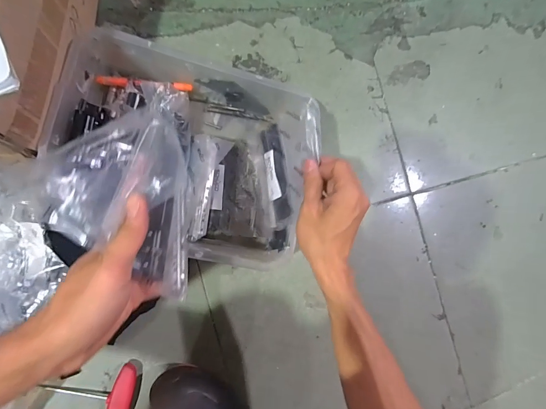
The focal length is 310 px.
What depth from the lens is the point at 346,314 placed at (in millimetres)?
325

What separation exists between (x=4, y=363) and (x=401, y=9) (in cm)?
72.6

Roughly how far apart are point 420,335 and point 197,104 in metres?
0.551

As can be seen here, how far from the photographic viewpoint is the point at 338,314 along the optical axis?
1.080 ft

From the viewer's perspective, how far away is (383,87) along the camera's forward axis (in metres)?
0.576

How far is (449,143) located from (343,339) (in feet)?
1.474

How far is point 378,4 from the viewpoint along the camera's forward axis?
1.895 feet

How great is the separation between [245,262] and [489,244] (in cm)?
48.2

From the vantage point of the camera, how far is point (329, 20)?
555 millimetres

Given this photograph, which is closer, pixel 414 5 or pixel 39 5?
pixel 39 5

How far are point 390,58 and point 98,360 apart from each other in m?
0.685

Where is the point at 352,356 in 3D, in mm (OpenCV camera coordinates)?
(81, 156, 326)

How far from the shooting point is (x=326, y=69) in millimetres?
553

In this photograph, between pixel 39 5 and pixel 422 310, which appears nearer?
pixel 39 5

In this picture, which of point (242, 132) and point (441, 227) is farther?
point (441, 227)

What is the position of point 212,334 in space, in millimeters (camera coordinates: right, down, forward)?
(-95, 200, 482)

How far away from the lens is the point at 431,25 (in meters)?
0.597

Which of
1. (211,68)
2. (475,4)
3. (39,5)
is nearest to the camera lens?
(39,5)

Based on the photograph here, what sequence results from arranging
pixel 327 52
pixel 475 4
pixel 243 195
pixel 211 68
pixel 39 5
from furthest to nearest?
pixel 475 4 → pixel 327 52 → pixel 243 195 → pixel 211 68 → pixel 39 5

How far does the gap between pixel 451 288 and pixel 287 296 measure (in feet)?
0.993

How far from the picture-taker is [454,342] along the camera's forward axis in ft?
1.883

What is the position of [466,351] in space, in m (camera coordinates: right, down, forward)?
(0.346, 0.263, 0.576)

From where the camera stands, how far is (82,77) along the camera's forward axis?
1.333 feet
